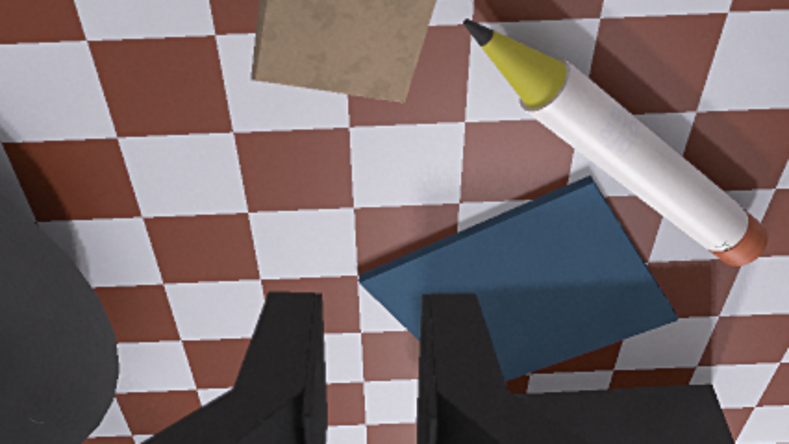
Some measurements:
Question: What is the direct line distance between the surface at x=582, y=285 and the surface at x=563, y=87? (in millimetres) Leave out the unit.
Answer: 80

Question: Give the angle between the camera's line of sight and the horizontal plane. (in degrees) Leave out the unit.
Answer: 43

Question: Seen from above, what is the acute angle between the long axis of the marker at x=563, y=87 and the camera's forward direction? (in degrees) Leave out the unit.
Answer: 44

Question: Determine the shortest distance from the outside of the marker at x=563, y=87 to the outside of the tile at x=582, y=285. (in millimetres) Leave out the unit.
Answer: 7

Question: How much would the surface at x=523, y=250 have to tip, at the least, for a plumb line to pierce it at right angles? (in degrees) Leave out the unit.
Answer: 0

